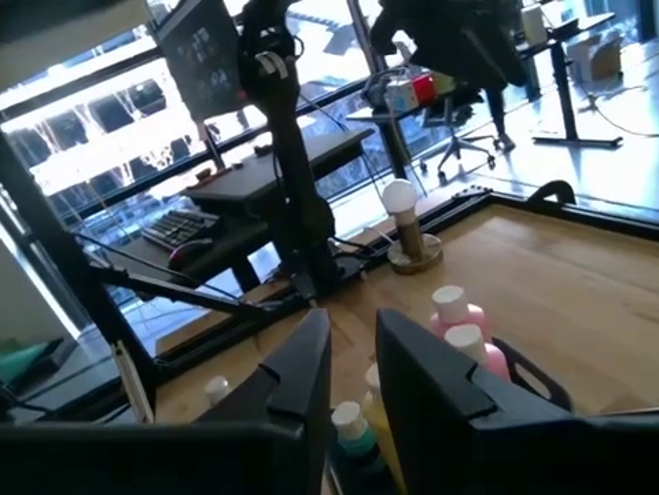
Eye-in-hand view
In the real scene, the point at x=555, y=358 and the point at x=315, y=168 are separated by 0.85 m, point to point.
In the real scene, the point at x=456, y=282 and the point at x=606, y=140 are separated by 2.91 m, point to point.
In the real scene, the point at x=291, y=143 and the point at x=346, y=70 are separated by 3.22 m, point to point.
